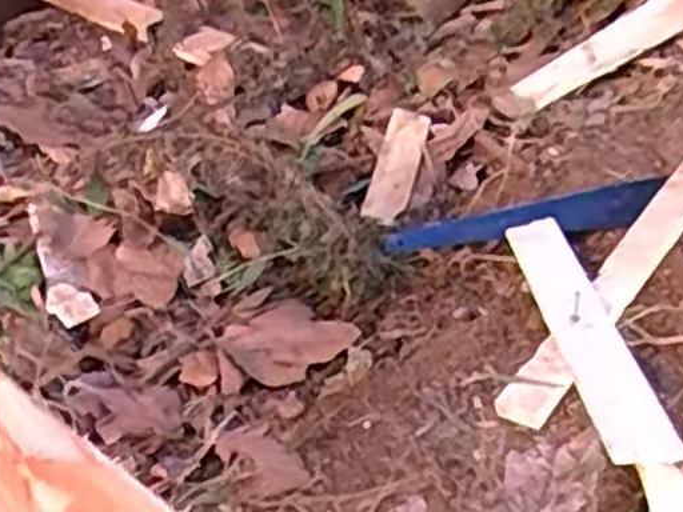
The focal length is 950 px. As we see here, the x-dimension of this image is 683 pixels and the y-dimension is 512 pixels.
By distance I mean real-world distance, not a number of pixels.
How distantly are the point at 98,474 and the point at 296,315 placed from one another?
0.52m

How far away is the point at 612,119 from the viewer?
124.6cm

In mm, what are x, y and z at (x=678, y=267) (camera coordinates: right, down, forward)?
(327, 11, 929)

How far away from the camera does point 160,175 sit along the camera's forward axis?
1154 mm

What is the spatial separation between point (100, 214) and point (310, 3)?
0.80m

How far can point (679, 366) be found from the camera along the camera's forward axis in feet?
2.74

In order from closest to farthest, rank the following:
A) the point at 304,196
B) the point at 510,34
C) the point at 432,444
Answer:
the point at 432,444 → the point at 304,196 → the point at 510,34

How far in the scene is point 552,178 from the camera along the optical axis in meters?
1.12

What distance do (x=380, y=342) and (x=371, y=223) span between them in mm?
236

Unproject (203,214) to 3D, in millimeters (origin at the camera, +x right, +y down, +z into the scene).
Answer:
(-171, -52, 1183)

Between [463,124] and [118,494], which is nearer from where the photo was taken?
[118,494]

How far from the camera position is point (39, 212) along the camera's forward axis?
1.13 m

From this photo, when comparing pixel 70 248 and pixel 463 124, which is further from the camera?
pixel 463 124

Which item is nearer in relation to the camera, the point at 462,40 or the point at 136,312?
the point at 136,312

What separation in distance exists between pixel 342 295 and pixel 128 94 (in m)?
0.59

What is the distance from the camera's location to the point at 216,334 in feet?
3.44

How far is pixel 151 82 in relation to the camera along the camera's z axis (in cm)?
151.2

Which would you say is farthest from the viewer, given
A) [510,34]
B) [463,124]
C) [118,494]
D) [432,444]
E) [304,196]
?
[510,34]

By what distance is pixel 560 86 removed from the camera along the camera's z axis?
1.33 meters

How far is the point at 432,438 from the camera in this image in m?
0.78

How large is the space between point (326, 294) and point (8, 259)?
37.1cm

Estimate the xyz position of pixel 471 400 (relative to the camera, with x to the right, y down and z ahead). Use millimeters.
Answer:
(110, 123, 811)

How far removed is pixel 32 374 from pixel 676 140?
780mm
